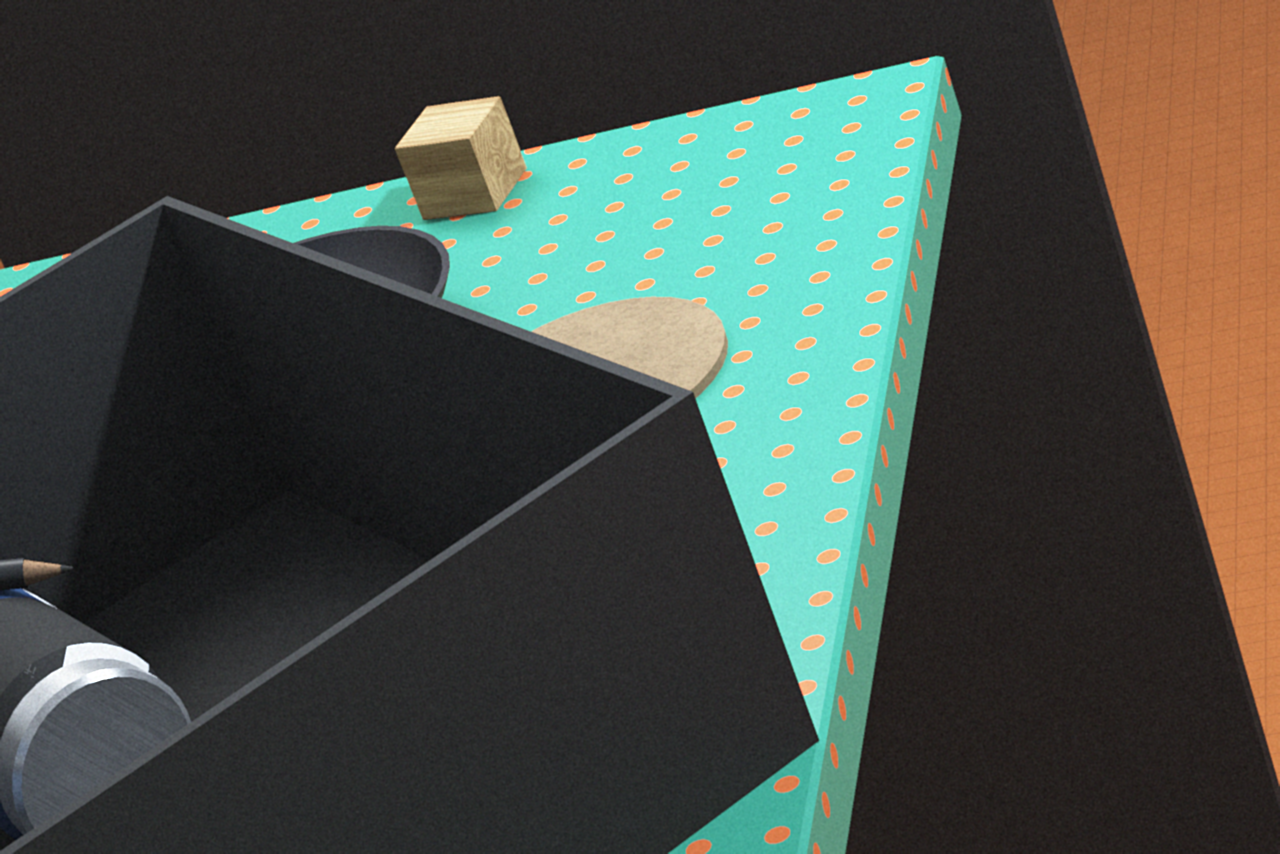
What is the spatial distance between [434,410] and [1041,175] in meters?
0.604

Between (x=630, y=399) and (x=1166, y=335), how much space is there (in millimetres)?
2072

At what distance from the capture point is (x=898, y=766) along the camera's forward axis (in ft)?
6.062

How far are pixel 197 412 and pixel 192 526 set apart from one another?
1.59 inches

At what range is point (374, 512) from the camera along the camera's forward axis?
3.957 ft

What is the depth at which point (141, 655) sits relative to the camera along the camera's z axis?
3.921 feet

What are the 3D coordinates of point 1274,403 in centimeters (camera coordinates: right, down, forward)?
(50.6, -1.9, 287.8)

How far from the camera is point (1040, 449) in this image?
68.29 inches

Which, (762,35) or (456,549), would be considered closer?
(456,549)

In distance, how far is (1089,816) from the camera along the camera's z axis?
1.847 m

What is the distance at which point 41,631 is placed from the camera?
3.587ft

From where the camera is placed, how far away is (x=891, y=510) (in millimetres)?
1171

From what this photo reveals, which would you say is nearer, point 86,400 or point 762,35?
point 86,400

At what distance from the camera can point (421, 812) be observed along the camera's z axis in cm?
95.6

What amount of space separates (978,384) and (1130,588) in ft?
0.447

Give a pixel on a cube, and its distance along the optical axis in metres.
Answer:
[461,158], 1.404 metres

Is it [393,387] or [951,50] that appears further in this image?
[951,50]

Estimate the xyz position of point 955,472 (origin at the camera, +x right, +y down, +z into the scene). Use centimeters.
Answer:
(15.3, 2.2, 174.9)
